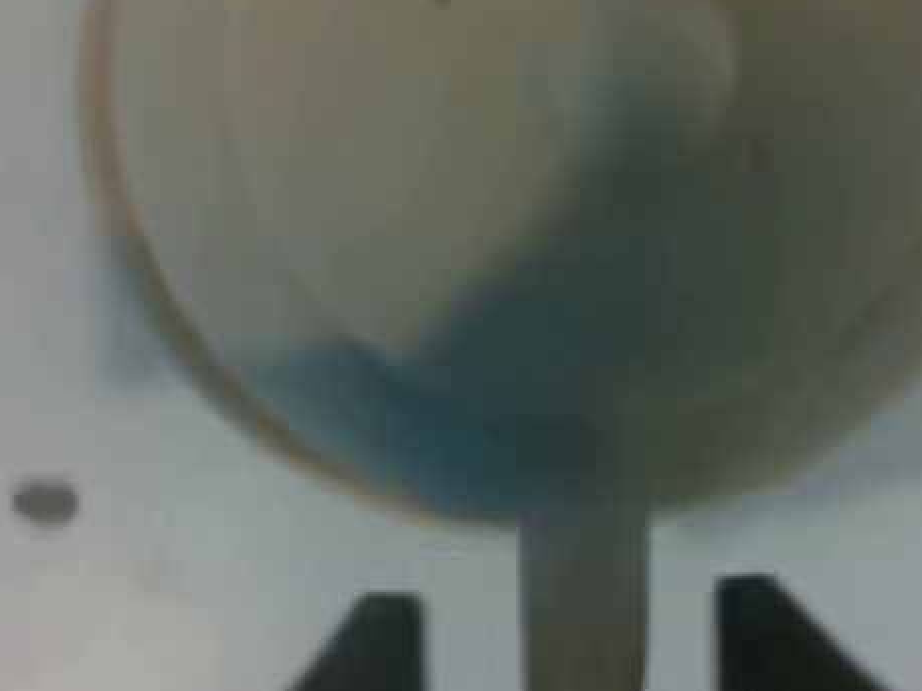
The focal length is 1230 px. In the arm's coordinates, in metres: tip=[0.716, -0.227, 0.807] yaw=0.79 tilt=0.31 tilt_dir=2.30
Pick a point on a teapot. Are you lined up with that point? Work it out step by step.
Teapot: pixel (557, 172)
Where the gripper would land: (516, 516)
Gap right in the picture ≈ 0.004 m
Gap up in the picture ≈ 0.048 m
Picture right, in the arm's axes = (cos(yaw), sin(yaw)) = (cos(0.79), sin(0.79)) = (0.704, 0.710)
Picture up, in the arm's axes = (-sin(yaw), cos(yaw)) = (-0.710, 0.704)
Move = gap right × picture right + gap up × picture up = 0.004 × (0.704, 0.710) + 0.048 × (-0.710, 0.704) = (-0.031, 0.037) m
Goal = tip + move = (0.716, -0.227) + (-0.031, 0.037) = (0.685, -0.190) m
Length of the move = √((-0.031)² + 0.037²) = 0.048 m
Lined up (within 0.02 m)? 0.048 ≥ 0.02, so no
